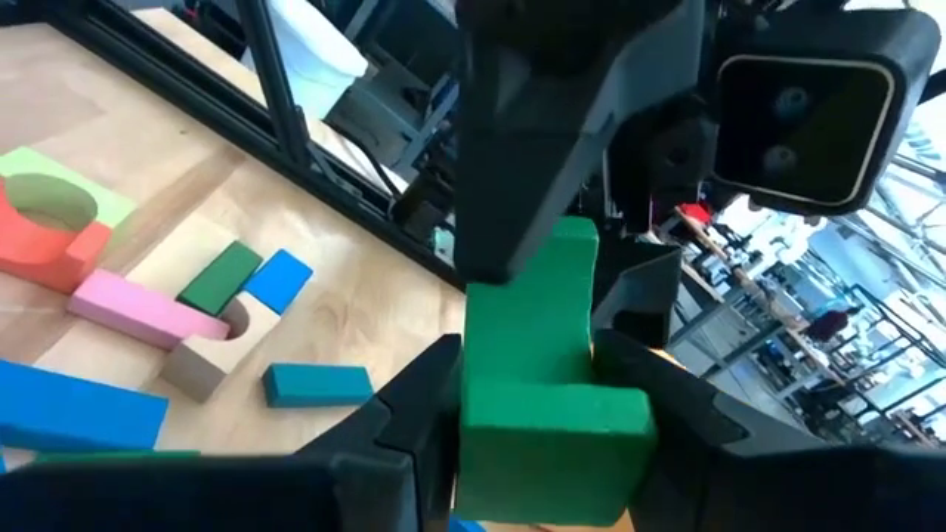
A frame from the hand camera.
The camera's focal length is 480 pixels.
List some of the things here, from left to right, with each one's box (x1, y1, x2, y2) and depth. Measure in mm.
blue block: [0, 361, 169, 452]; 200 mm
orange arch block: [0, 179, 111, 294]; 243 mm
light green arch block: [0, 148, 136, 231]; 277 mm
pink block: [68, 269, 229, 350]; 252 mm
natural wood block: [124, 216, 235, 299]; 324 mm
natural wood block: [161, 293, 281, 402]; 252 mm
blue block: [244, 250, 313, 315]; 336 mm
blue block: [263, 364, 374, 408]; 293 mm
white bucket: [268, 0, 368, 120]; 1677 mm

